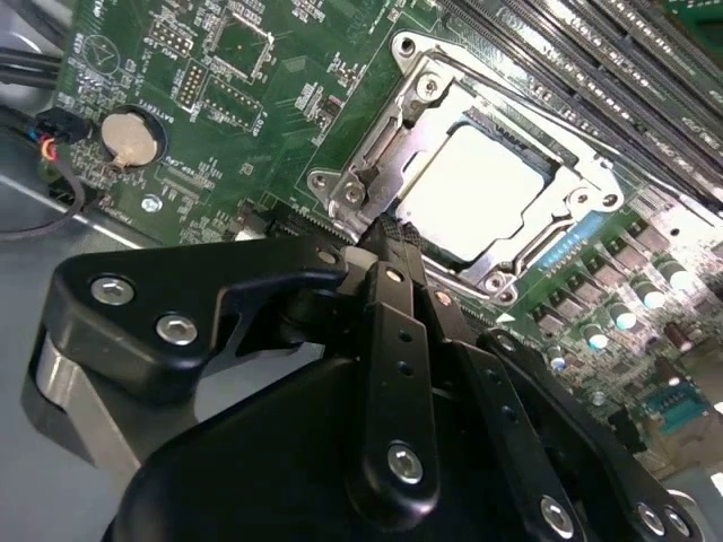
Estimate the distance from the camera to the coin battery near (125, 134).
0.159 m
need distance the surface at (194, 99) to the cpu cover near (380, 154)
0.068 m
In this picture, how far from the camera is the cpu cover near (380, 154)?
0.157 m
